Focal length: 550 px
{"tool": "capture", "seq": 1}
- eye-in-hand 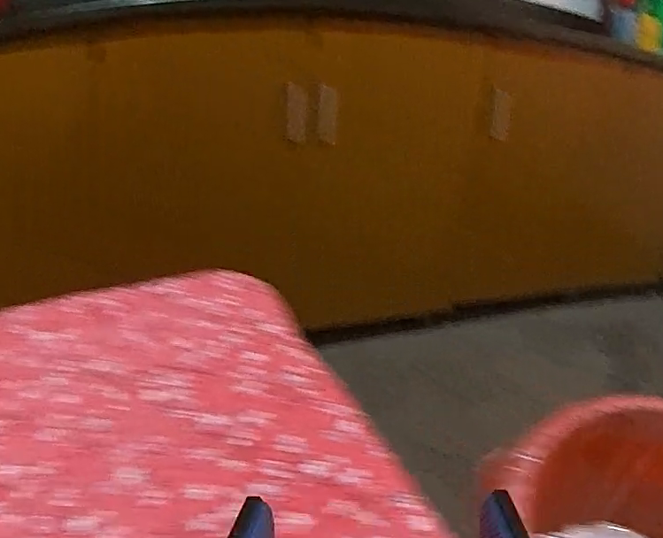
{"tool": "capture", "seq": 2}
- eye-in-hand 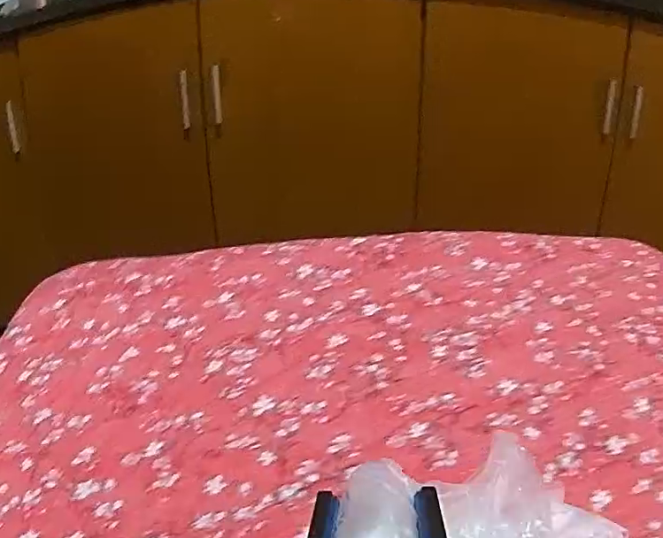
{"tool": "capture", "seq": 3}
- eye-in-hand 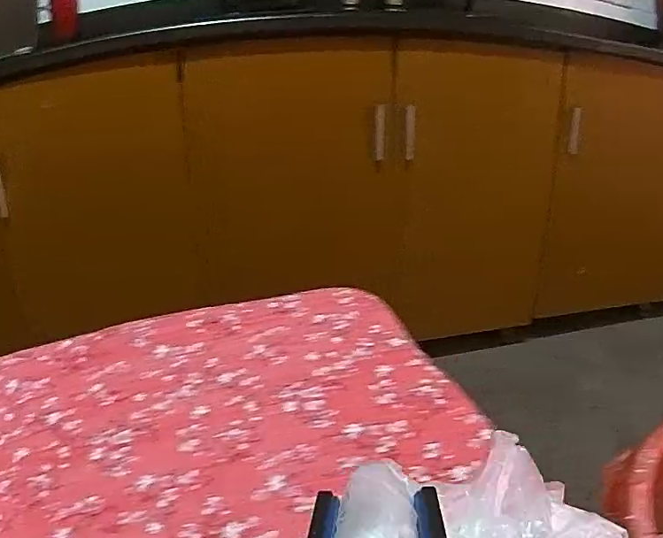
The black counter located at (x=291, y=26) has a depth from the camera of 88cm.
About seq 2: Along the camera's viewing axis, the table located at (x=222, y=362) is 31cm out.
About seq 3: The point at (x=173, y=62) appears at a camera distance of 87cm.
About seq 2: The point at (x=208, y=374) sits 30cm from the camera.
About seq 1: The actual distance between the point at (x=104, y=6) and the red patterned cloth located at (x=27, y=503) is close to 81cm.
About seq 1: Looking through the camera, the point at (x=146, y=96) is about 88cm away.
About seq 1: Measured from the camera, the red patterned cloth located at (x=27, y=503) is 25cm away.
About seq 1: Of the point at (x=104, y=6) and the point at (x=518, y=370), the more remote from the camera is the point at (x=518, y=370).
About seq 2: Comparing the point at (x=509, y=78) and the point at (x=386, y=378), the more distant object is the point at (x=509, y=78).
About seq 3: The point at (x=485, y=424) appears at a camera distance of 33cm.
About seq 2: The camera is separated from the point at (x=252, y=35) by 88cm.
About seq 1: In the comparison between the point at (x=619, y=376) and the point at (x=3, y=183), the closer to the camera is the point at (x=3, y=183).
